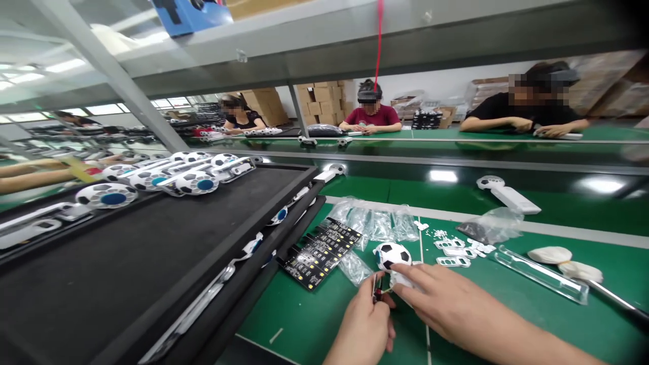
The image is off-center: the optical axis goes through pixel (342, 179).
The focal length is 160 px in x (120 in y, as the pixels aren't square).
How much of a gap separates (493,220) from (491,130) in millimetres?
1198

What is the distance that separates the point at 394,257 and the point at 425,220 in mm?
190

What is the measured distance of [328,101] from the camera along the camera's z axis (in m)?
4.387

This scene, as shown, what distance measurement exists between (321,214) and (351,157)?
1.094m

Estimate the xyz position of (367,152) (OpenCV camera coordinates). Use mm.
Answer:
(256, -374, 1662)

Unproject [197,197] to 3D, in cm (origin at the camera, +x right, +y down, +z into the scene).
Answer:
(-30.0, 5.0, 33.1)

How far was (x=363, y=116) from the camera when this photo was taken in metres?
1.451

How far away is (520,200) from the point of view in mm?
416

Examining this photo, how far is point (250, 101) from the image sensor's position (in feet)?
16.372

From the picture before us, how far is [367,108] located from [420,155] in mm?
824

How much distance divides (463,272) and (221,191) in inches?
20.49

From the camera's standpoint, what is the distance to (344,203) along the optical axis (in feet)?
1.517

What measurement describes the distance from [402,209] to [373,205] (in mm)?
77

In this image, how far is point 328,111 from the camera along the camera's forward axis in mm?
4435

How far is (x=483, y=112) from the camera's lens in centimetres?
115.9

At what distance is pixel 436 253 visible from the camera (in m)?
0.327

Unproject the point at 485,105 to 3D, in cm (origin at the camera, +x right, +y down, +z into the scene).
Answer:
(102.3, -71.0, 114.1)

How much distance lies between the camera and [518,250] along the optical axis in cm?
34.1
